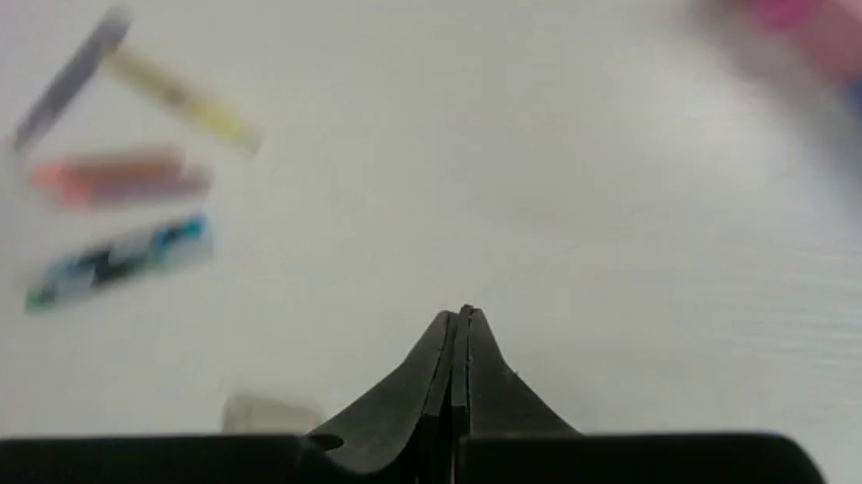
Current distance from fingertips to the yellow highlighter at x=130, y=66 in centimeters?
The gap is 30.3 cm.
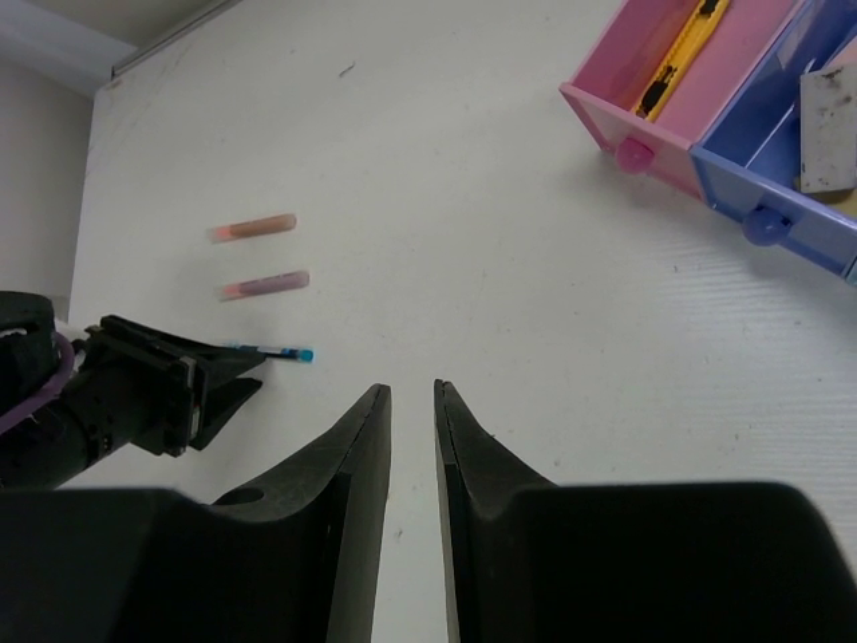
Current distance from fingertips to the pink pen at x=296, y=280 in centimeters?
The gap is 32.5 cm.
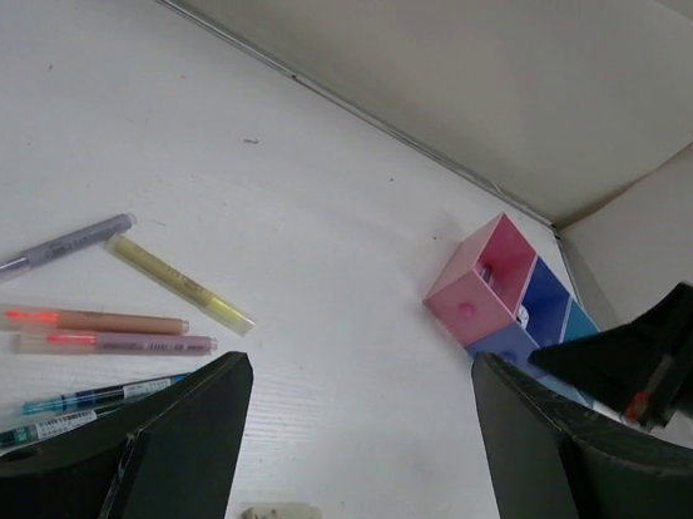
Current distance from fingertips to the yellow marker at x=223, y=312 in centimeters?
The gap is 25.4 cm.
